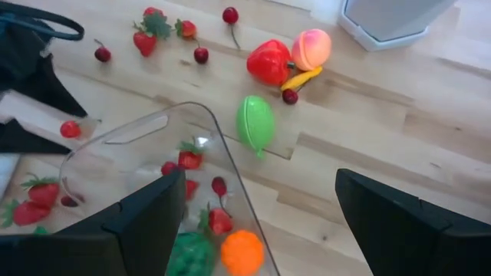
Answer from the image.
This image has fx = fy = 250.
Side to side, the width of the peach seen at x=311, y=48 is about 5.2cm.
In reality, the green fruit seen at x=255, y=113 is 4.7cm wide.
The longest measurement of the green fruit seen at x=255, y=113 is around 7.0cm.
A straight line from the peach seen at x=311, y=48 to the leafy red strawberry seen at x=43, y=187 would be 41.3cm long.
